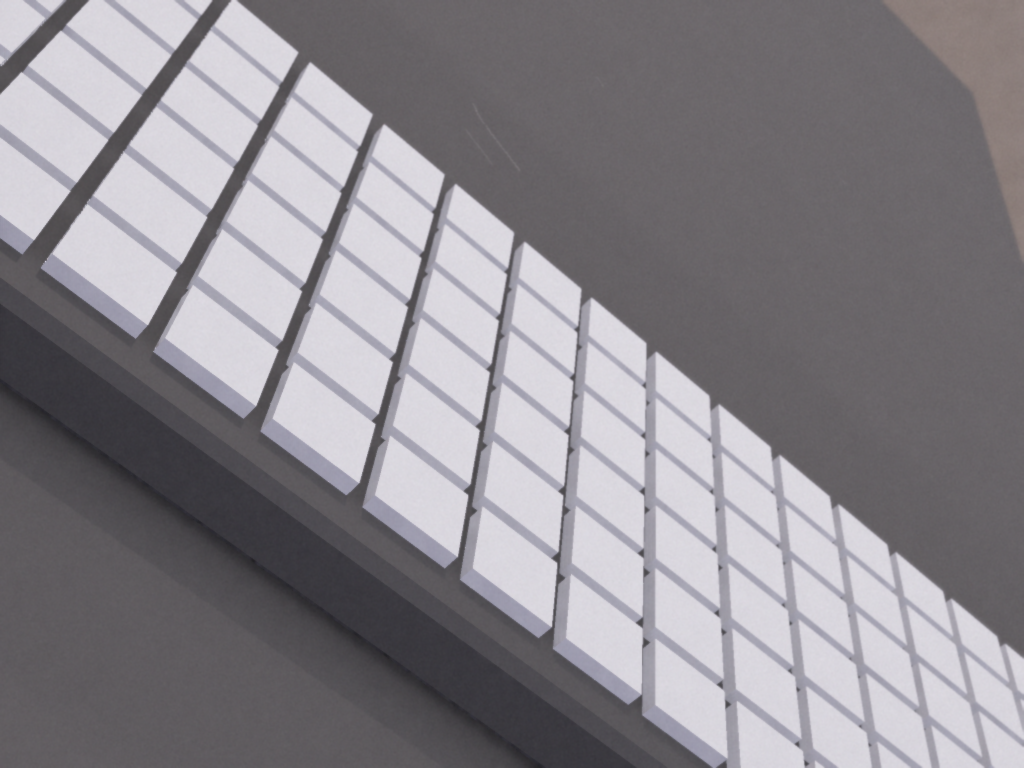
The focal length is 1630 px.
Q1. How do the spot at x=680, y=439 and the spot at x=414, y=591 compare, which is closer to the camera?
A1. The spot at x=414, y=591

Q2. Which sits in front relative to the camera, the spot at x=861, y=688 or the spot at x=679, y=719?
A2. The spot at x=679, y=719

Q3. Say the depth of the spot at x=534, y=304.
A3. 32.2 centimeters

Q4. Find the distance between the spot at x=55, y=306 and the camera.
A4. 22.0 centimeters

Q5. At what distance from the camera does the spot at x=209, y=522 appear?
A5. 23.2 centimeters

